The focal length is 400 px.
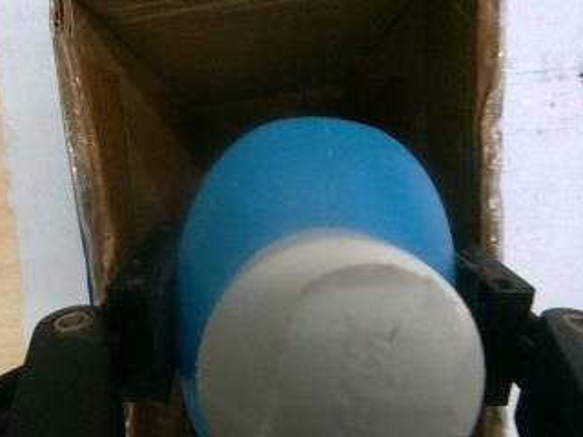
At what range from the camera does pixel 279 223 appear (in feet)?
0.235

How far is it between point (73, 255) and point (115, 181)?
183mm

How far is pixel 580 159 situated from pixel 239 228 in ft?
0.903

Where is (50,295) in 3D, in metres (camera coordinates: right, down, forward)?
(-0.164, 0.053, 0.255)

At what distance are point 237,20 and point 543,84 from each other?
0.227 meters

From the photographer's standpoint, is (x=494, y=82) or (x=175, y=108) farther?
(x=175, y=108)

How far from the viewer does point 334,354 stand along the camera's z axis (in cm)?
5.4

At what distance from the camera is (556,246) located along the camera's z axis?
0.892 feet

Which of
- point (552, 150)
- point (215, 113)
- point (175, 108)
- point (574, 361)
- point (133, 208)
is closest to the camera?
point (574, 361)

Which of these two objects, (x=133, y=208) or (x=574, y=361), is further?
(x=133, y=208)

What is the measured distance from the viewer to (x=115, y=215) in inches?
3.13

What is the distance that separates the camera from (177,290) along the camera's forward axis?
0.080 metres

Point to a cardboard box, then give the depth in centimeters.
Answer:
(139,137), 12.3 centimeters

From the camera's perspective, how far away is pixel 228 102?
0.234m

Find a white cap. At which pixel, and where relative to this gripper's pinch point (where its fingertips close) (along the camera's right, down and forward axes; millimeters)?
[330,310], offset (4, 6, -58)

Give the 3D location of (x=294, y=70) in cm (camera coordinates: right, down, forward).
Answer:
(0.1, -7.0, 18.6)

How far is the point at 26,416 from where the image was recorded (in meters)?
0.048

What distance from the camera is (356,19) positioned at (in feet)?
0.429
